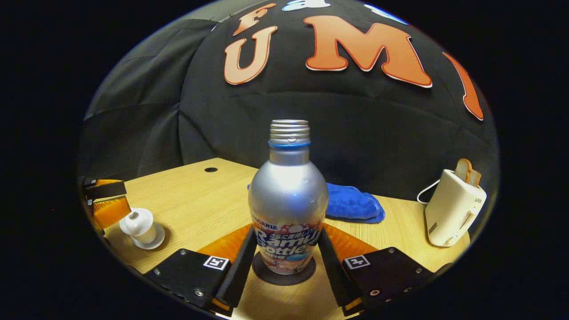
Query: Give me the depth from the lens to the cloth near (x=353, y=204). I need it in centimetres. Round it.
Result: 26
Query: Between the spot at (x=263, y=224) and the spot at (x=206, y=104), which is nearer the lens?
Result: spot at (x=263, y=224)
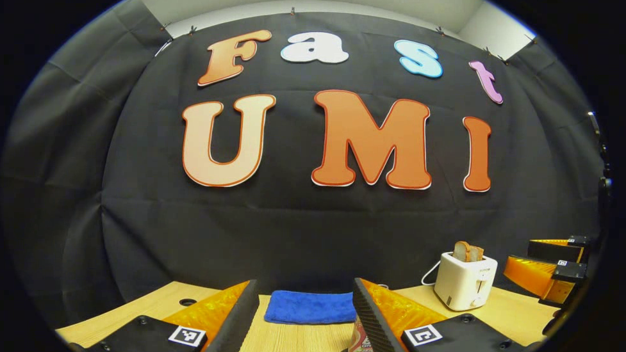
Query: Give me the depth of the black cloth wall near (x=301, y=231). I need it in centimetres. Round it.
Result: 55
